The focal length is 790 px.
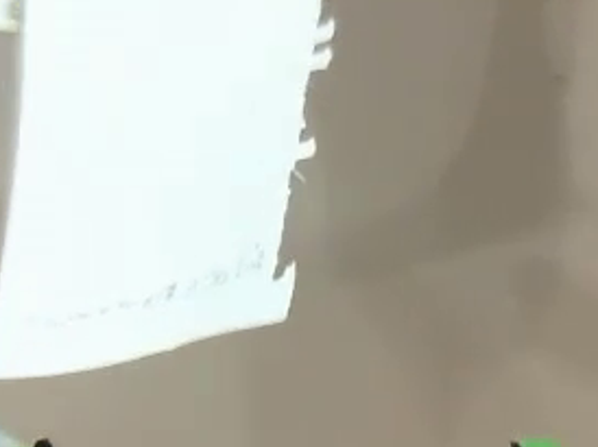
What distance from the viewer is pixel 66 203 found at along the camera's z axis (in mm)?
252

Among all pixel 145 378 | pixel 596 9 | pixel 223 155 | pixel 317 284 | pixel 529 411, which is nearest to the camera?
pixel 223 155

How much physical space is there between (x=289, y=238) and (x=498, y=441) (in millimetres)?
166

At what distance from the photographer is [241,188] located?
232mm

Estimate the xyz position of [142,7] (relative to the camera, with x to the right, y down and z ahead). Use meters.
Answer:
(-0.052, -0.072, 0.255)

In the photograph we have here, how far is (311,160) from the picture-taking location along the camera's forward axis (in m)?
0.453

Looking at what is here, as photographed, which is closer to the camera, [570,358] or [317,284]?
[570,358]

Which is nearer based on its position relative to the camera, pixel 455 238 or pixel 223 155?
pixel 223 155

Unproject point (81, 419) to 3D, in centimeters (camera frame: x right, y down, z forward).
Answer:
(-16.5, 14.9, 57.6)

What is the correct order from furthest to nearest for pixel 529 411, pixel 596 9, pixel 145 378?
pixel 145 378 > pixel 529 411 > pixel 596 9

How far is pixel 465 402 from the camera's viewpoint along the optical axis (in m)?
0.400

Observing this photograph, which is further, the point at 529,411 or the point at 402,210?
the point at 402,210

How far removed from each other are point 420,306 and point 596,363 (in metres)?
0.099

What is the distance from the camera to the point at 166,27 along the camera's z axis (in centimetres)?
25.1

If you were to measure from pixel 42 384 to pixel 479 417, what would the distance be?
0.365 metres

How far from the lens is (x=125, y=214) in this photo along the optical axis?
244 millimetres

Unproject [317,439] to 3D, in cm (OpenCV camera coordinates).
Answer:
(1.1, 12.6, 45.4)

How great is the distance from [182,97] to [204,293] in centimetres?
6.2

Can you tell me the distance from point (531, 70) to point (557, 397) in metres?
0.162

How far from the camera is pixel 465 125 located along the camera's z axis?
0.398 m

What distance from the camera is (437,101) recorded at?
0.406 meters

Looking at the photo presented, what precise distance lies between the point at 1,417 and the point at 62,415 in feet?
0.288

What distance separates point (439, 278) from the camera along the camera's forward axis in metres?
0.407
